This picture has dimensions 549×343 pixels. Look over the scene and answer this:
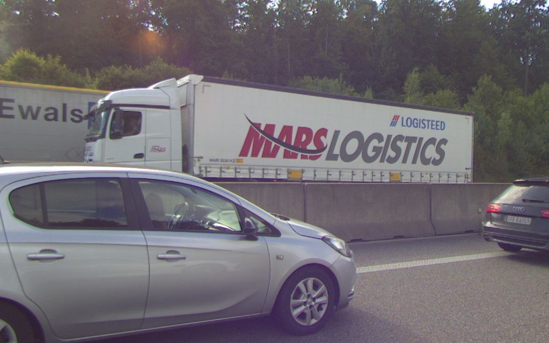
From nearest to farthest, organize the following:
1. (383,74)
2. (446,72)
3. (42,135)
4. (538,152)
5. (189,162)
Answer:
(189,162) < (42,135) < (538,152) < (446,72) < (383,74)

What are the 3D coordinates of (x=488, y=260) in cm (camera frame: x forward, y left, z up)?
(775, -356, -142)

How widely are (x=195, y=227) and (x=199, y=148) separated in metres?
11.3

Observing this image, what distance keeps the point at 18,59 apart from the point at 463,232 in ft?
121

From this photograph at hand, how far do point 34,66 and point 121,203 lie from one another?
126 ft

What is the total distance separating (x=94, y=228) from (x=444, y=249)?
6.80 m

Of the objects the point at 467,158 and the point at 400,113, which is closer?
the point at 400,113

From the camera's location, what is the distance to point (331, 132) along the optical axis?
17.5m

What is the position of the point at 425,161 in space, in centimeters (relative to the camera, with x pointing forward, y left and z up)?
(2014, -655, 40)

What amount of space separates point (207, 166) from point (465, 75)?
69.1m

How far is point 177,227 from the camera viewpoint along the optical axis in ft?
12.4

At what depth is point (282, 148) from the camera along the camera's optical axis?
16.4 meters

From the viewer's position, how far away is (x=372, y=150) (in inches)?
732

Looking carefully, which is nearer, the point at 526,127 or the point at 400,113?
the point at 400,113

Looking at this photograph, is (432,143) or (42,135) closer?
(42,135)

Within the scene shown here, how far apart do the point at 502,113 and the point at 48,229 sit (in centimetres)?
5140

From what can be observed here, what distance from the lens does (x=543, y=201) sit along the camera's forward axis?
7514 millimetres

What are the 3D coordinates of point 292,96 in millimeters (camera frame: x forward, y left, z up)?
(16600, -648, 2562)

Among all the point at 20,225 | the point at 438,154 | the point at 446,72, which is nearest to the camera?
the point at 20,225

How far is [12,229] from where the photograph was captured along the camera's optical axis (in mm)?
3149

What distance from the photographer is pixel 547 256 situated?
796 cm

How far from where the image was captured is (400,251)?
822 cm

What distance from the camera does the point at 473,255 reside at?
8.15 metres
